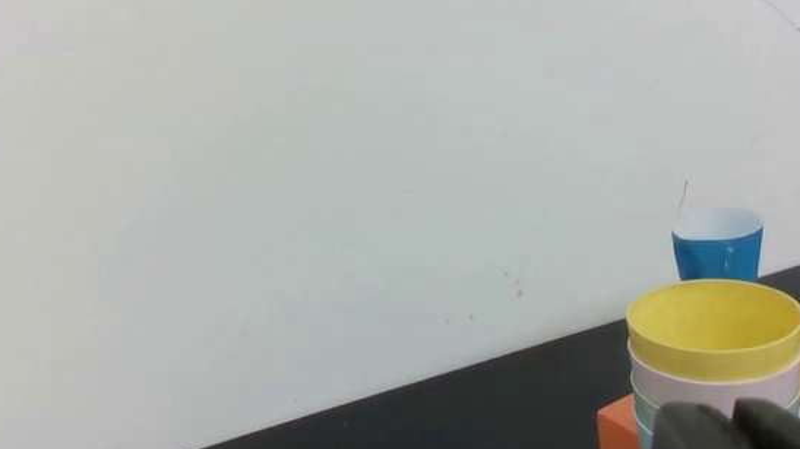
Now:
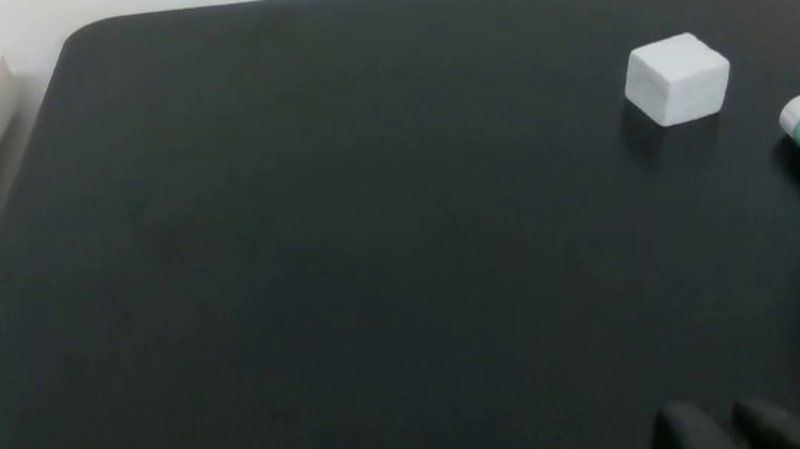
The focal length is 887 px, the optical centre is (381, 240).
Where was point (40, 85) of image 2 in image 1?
out of view
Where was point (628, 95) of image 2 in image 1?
out of view
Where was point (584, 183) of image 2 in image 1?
out of view
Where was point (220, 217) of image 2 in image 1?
out of view
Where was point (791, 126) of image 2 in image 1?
out of view
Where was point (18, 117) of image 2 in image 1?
out of view
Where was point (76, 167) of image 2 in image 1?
out of view
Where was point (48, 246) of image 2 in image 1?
out of view
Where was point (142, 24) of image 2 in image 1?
out of view
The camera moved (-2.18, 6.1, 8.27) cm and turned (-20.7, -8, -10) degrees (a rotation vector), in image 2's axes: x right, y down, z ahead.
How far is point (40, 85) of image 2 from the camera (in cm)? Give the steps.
Same point in image 1: out of view, so can't triangulate
Depth by eye ≈ 61.9 cm
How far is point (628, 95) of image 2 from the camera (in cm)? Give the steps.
Same point in image 1: out of view, so can't triangulate
Depth by eye ≈ 46.4 cm
